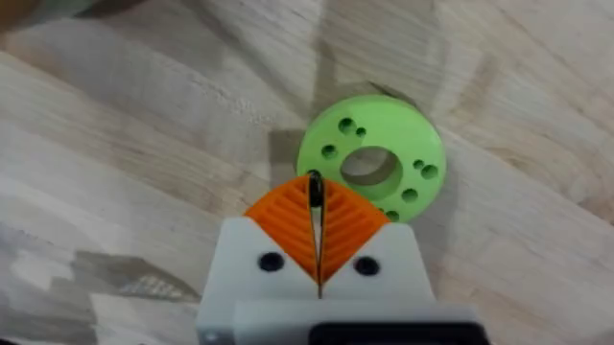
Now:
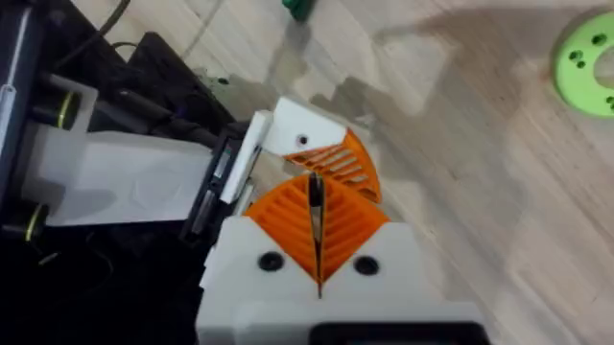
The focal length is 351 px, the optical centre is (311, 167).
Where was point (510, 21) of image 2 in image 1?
[223, 142]
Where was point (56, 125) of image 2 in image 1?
out of view
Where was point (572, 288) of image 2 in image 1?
out of view
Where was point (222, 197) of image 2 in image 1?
out of view
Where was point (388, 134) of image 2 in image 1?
[165, 296]
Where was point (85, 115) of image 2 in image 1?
out of view
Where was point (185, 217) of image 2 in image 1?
out of view
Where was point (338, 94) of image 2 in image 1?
[76, 273]
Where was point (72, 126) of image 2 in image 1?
out of view
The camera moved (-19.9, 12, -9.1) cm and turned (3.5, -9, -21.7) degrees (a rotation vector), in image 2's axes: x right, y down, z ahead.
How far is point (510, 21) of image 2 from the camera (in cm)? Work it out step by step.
Same point in image 1: (223, 142)
Lens distortion: small
With the camera's turn undone = (223, 142) rotated by (-3.5, 9, 21.7) degrees = (290, 144)
Parallax in x = 290 - 510 = -220 px
Pixels from centre = 290 - 311 = -21 px
Depth = (focal length × move right - pixels from centre × move ahead) / parallax = (351 × (-19.9) - (-21) × (-9.1)) / (-220) = (-6984.9 - 191.1) / (-220) = -7176 / (-220) = 32.6 cm
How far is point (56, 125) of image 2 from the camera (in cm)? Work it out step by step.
Same point in image 1: out of view, so can't triangulate
Depth by eye ≈ 16.0 cm
